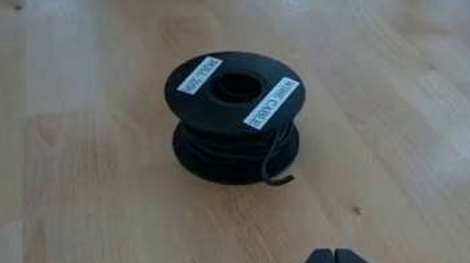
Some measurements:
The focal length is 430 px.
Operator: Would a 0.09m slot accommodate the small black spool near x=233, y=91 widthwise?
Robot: Yes
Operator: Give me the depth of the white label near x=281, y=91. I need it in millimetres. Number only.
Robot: 210
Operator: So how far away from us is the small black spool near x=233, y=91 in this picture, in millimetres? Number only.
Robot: 212
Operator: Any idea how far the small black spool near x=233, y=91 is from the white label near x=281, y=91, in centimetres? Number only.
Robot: 2.3
